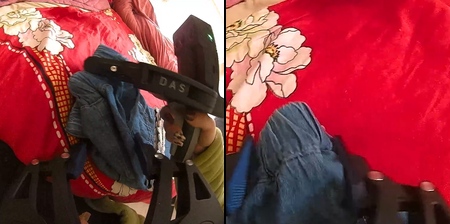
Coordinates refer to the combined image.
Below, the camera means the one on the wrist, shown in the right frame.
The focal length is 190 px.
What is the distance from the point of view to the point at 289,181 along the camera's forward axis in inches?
3.16

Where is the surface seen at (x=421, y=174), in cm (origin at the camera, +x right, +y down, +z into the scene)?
(6.7, 4.8, 12.6)

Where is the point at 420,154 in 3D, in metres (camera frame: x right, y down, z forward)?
(0.066, 0.034, 0.132)

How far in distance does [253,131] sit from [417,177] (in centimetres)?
13.4

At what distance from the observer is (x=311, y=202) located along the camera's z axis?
82 mm

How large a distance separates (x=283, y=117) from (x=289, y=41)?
11.5 centimetres

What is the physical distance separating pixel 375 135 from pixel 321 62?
7.9cm

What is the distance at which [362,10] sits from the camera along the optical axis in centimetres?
18.5

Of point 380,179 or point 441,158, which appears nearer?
point 380,179

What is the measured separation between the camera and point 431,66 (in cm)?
15.7

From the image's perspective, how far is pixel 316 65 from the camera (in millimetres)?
162

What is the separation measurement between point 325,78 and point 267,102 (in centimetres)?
5.4

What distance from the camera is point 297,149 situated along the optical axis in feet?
0.283

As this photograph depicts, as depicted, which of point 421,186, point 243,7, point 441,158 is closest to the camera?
point 421,186

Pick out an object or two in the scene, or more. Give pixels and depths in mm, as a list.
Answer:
- blanket (400, 53): 163 mm
- pants (295, 182): 81 mm

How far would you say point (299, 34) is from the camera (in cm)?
18.2

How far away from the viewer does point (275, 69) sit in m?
0.160

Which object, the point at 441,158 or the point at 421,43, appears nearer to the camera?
the point at 441,158
